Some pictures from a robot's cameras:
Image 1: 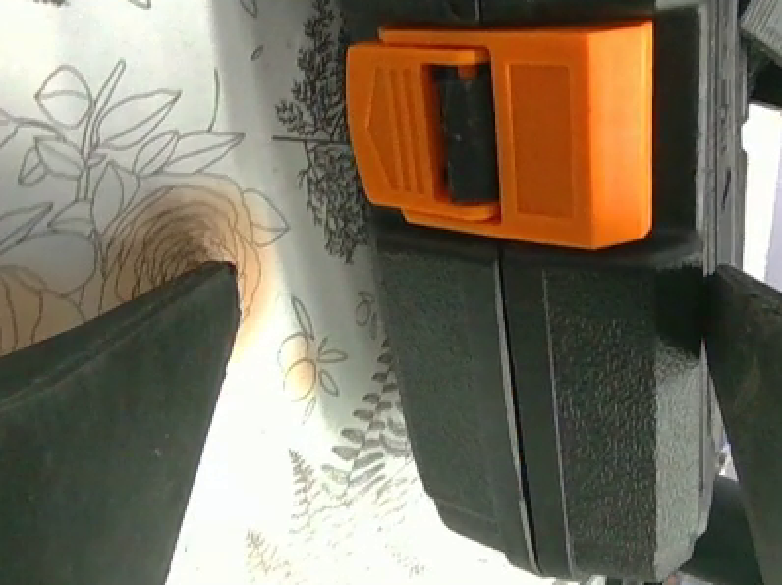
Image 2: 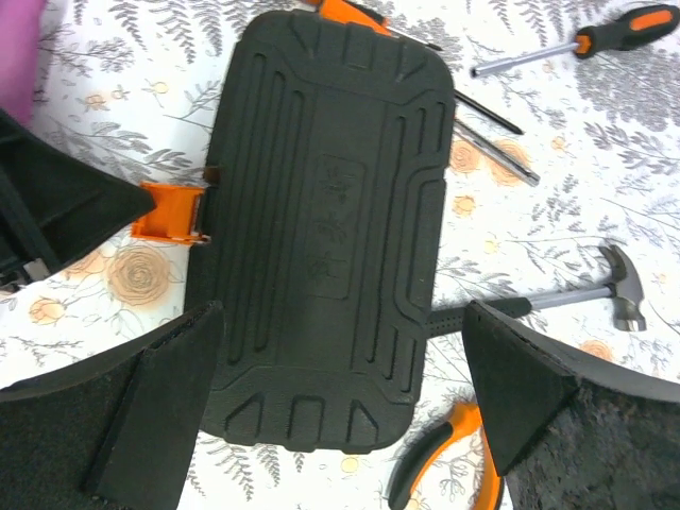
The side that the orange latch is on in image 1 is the right.
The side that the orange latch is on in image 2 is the left.
